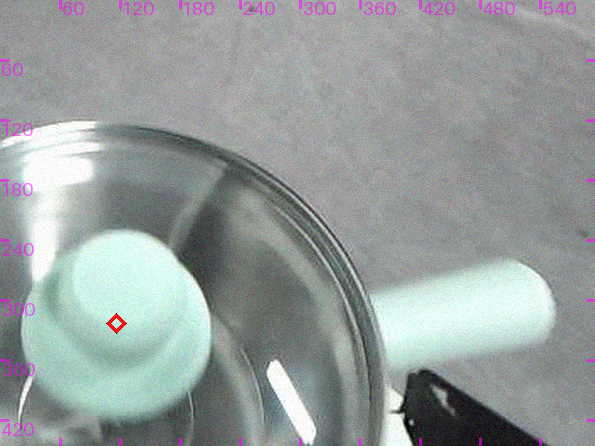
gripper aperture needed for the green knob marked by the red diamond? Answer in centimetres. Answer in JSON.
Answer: {"estimate_cm": 4.7}
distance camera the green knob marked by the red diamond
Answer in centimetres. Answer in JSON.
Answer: {"estimate_cm": 18.1}
